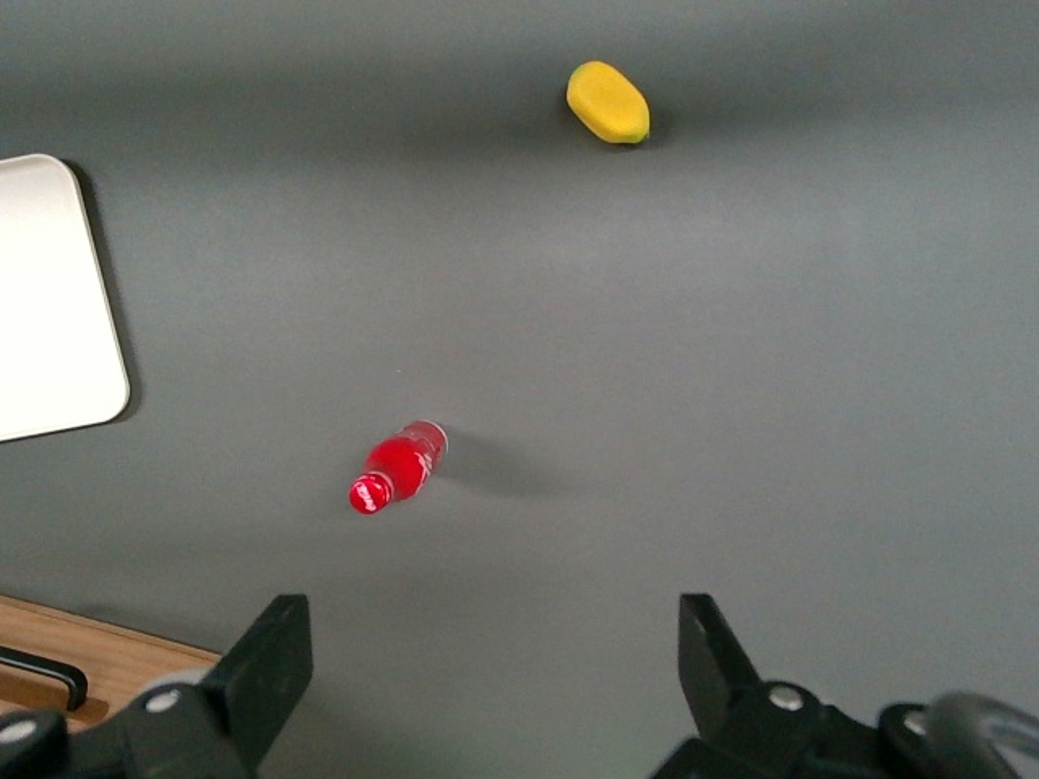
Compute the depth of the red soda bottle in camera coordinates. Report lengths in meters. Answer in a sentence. The camera is separated from the red soda bottle by 0.495 m.
